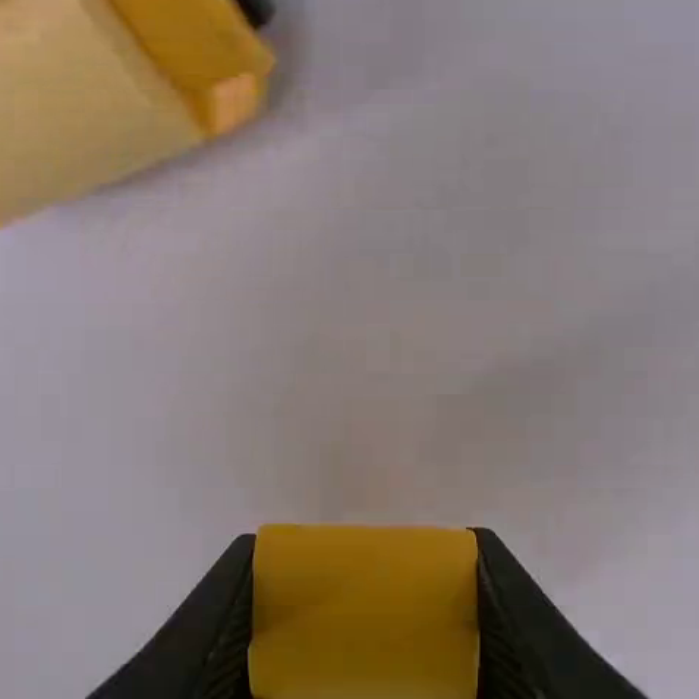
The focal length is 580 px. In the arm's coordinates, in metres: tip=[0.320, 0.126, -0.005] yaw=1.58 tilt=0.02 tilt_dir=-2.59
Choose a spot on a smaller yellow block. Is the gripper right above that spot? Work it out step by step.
Smaller yellow block: pixel (364, 613)
Going straight down, the gripper lands at: (372, 564)
Offset right in the image ≈ -0.001 m
Offset up in the image ≈ 0.006 m, after correcting for the viewing angle (in raw pixels, the point is below the landing spot)
Image right, in the arm's axes = (cos(yaw), sin(yaw)) = (cos(1.58), sin(1.58)) = (-0.009, 1.000)
Image up, in the arm's axes = (-sin(yaw), cos(yaw)) = (-1.000, -0.009)
Move = offset right × image right + offset up × image up = -0.001 × (-0.009, 1.000) + 0.006 × (-1.000, -0.009) = (-0.006, -0.001) m
Goal = tip + move = (0.320, 0.126) + (-0.006, -0.001) = (0.314, 0.125) m
Length of the move = √((-0.006)² + (-0.001)²) = 0.006 m
Lined up (within 0.02 m)? 0.006 < 0.02, so yes
